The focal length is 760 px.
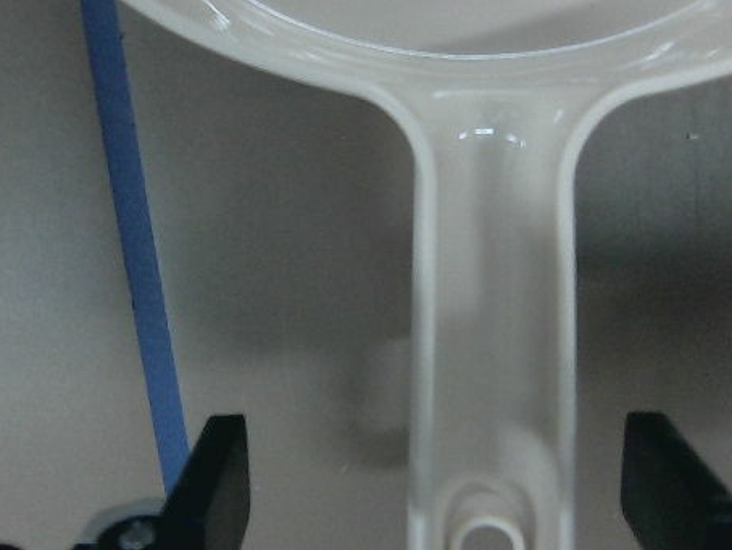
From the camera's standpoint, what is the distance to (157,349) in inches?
8.78

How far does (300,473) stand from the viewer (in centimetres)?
22.9

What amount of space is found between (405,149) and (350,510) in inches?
4.32

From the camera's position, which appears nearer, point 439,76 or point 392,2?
point 439,76

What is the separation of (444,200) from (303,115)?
0.073 metres

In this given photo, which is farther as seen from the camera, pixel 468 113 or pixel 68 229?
pixel 68 229

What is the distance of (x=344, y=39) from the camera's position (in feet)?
0.647

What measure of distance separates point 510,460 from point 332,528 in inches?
4.08

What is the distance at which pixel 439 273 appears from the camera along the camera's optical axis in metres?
0.148

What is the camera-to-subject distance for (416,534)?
0.149 metres

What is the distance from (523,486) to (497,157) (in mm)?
64

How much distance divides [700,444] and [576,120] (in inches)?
4.80

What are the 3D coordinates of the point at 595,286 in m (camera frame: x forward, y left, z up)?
(0.213, -0.065, -0.003)

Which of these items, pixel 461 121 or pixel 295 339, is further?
pixel 295 339

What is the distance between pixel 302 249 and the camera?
21.5 centimetres

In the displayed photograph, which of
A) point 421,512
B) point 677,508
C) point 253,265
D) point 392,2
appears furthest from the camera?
point 253,265

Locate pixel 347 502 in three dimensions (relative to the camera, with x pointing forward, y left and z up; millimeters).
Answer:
(231, 6, -69)

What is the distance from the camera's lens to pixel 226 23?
18.1 cm

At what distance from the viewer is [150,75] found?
20.7 centimetres

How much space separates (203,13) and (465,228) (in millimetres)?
83

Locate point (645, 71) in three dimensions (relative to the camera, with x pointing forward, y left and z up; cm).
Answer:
(17.4, -6.6, 4.8)

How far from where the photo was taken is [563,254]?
0.148 meters

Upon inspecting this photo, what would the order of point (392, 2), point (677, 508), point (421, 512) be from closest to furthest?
point (677, 508) → point (421, 512) → point (392, 2)
